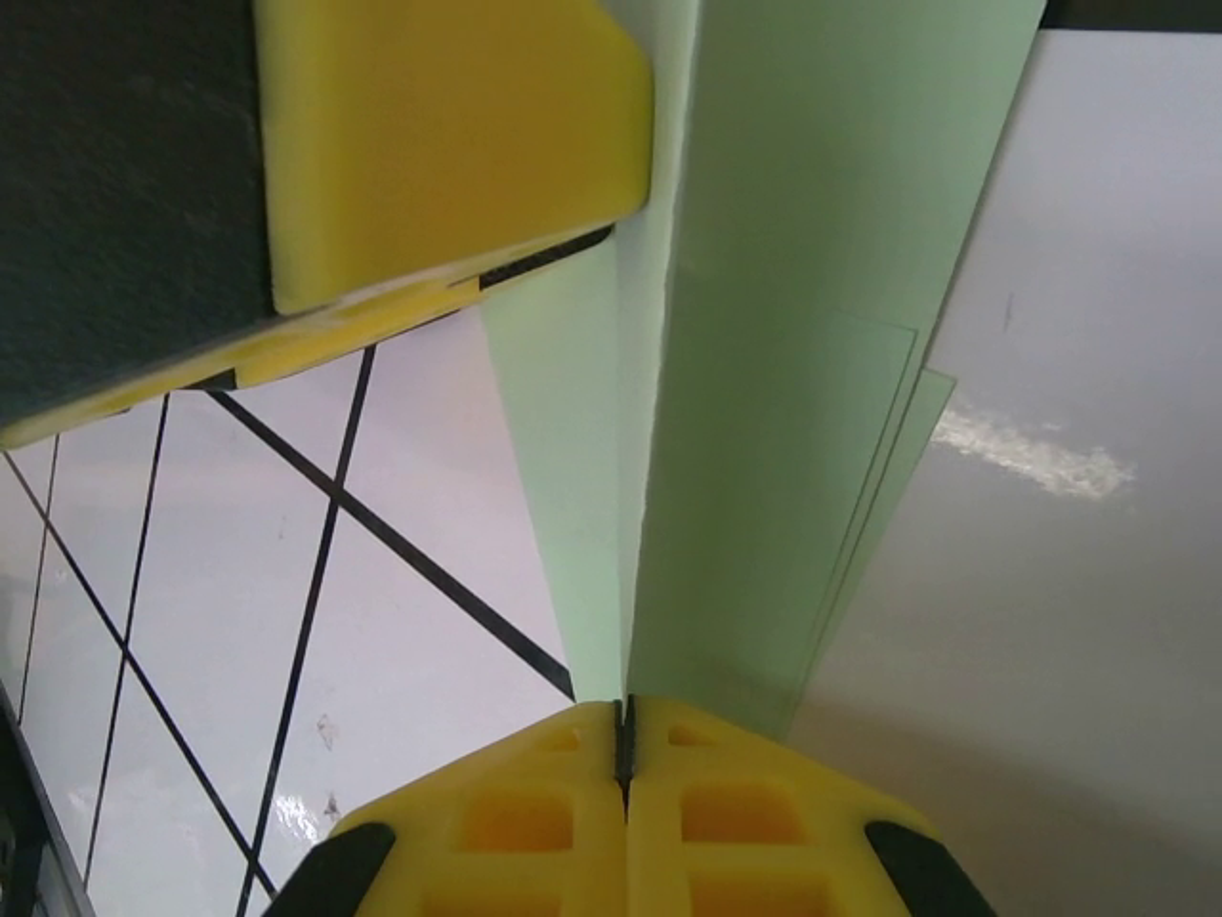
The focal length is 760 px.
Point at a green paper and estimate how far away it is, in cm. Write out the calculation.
Location: (850, 115)
Opposite edges: (670, 292), (917, 372)
Apparent span = √((917 − 670)² + (372 − 292)²) = 260 px
Real span ≈ 3.1 cm
Distance from the camera = focal length × real span / apparent span = 760 × 3.1 / 260 = 9.1 cm
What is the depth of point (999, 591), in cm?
7.9
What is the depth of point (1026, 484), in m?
0.078
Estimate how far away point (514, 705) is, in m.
0.127
